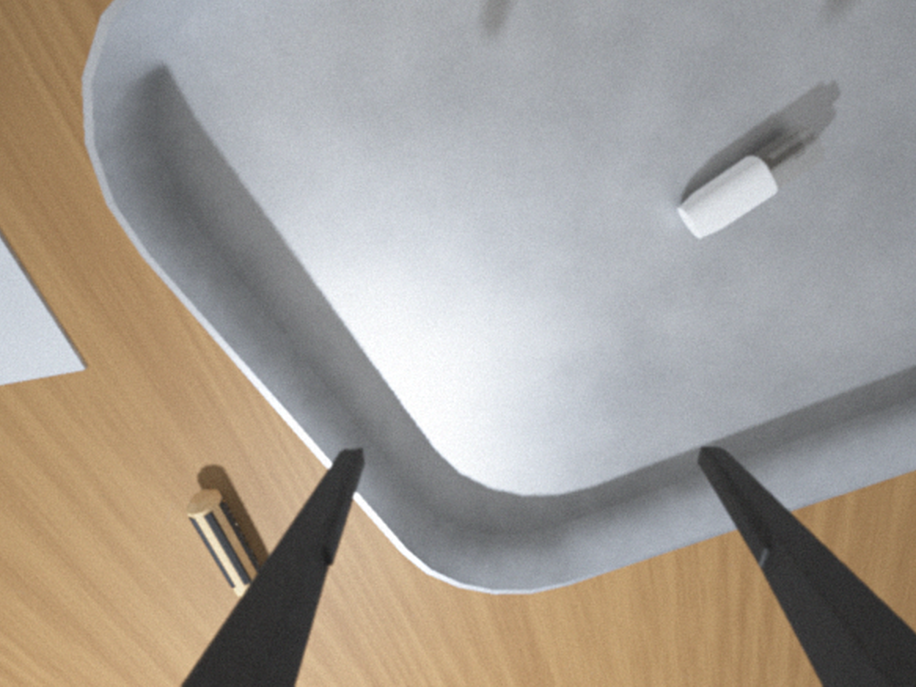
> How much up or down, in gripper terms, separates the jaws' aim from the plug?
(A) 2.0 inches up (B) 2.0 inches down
A
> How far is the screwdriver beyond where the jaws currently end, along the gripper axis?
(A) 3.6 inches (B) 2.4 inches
B
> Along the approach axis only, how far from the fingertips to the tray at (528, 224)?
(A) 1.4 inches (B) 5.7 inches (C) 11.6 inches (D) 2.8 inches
D
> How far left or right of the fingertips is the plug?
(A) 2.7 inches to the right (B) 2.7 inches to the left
A
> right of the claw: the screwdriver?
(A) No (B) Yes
A
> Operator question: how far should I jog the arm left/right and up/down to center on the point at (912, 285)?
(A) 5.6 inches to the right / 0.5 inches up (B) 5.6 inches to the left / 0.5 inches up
A
